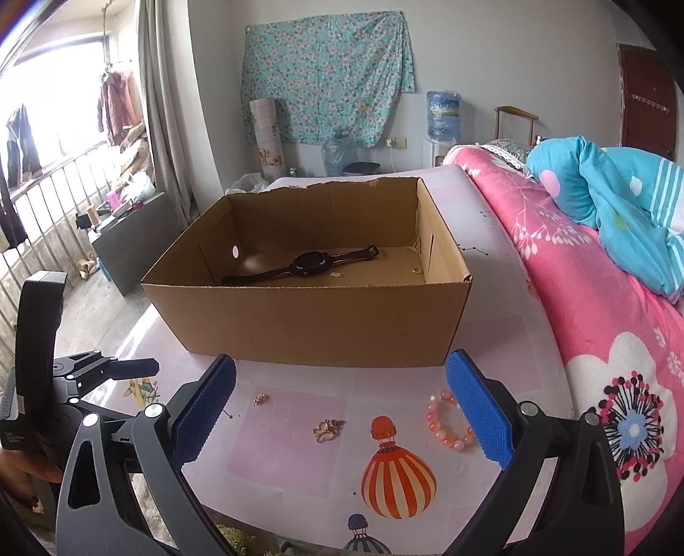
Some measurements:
<question>Work out whether pixel (314, 382) or pixel (396, 416) is the more distant one.</question>
<answer>Pixel (314, 382)</answer>
<question>How much deeper does pixel (476, 245) sit in the image than pixel (239, 291)? [inches]</question>
<answer>7.1 inches</answer>
<question>how far away is pixel (198, 343) from the camera in this shot
[inches]</question>
<answer>10.3 inches</answer>
<question>Depth estimate for pixel (284, 81), please. [inches]</question>
<answer>60.7 inches</answer>
